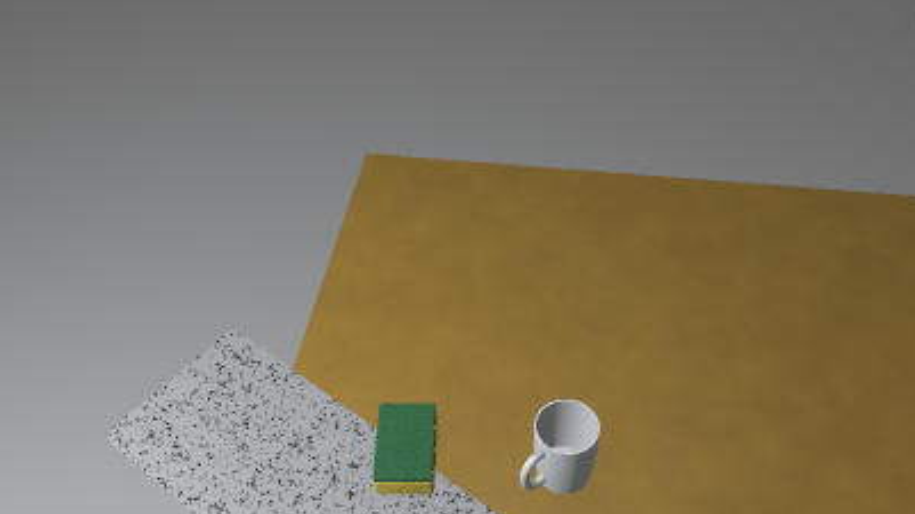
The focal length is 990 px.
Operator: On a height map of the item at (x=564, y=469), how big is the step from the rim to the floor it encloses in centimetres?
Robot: 8.5 cm.
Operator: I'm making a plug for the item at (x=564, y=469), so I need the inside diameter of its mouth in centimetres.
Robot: 6.6 cm.
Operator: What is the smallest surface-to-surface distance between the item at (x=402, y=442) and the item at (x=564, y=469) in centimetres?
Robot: 9.9 cm.
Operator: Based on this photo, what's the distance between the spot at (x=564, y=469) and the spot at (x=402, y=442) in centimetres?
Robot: 19.1 cm.
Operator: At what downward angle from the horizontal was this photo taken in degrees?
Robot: 47 deg.
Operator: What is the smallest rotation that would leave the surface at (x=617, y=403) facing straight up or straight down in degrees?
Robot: 0 deg.
